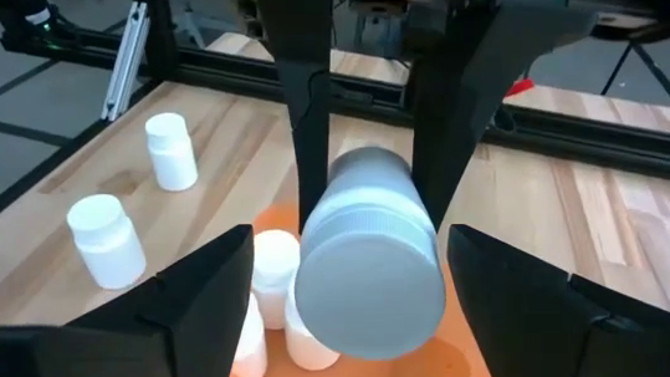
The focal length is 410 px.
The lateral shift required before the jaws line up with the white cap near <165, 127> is 15.2 cm left.
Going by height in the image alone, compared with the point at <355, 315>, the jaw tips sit higher.
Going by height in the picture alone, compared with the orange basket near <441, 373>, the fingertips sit higher.
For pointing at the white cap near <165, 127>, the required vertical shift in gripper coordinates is down.
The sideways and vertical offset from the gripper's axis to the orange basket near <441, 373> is 7.4 cm right and 17.2 cm down.
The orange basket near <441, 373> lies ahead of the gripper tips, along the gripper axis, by 11.9 cm.
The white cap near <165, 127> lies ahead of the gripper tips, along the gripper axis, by 26.6 cm.
